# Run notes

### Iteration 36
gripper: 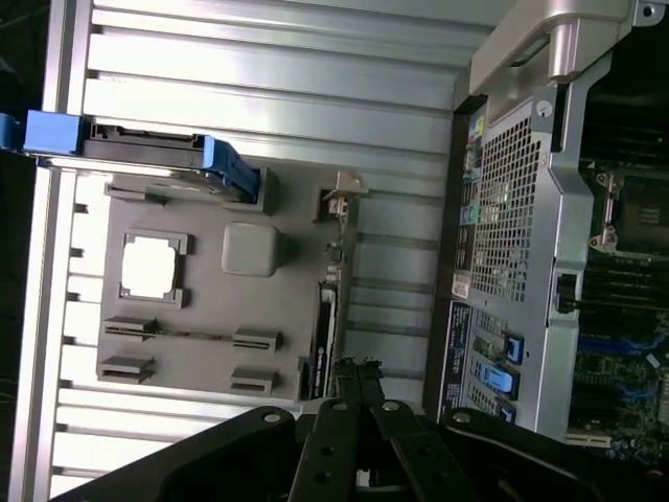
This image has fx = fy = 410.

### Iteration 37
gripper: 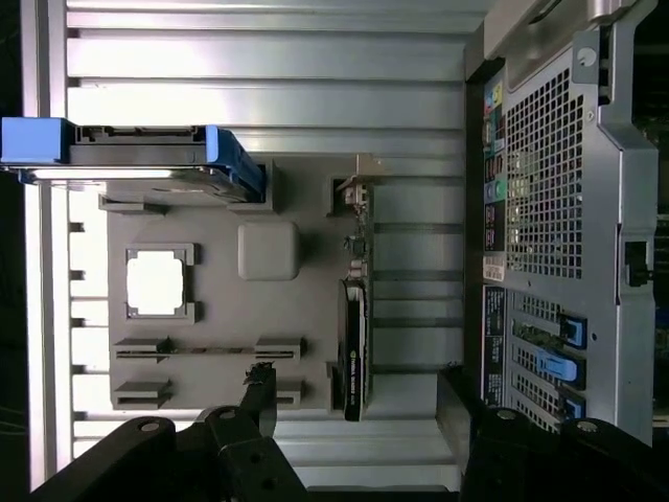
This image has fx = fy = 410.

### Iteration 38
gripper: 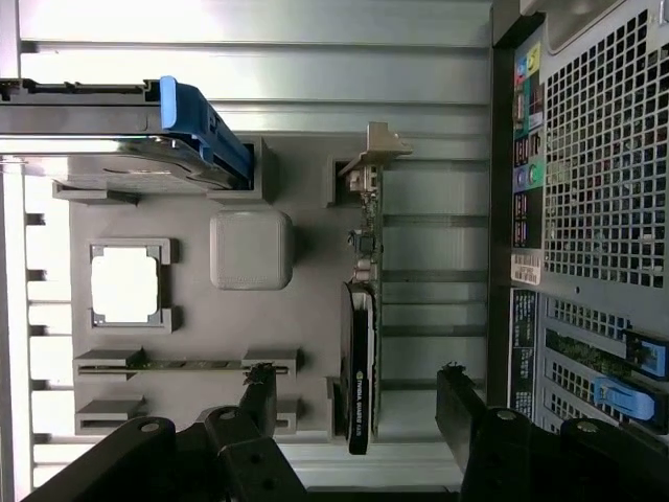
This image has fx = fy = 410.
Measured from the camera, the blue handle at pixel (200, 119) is 6 inches away.
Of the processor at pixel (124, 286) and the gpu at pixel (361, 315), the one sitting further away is the processor.
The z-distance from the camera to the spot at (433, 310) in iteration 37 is 14 inches.
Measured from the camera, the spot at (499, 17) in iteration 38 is 10 inches away.
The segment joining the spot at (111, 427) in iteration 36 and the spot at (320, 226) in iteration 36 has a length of 10 inches.
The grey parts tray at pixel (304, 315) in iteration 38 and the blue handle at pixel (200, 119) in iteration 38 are 7 inches apart.
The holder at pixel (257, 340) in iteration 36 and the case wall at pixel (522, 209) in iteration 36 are 9 inches apart.
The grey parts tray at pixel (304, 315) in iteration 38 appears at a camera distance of 11 inches.
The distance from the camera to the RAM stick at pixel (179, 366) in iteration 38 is 11 inches.
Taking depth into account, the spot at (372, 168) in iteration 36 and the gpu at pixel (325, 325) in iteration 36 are 6 inches apart.
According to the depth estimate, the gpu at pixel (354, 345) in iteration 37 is 10 inches from the camera.
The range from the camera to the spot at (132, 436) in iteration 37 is 4 inches.
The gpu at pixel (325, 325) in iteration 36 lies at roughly 11 inches from the camera.
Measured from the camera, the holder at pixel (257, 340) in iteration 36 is 13 inches away.
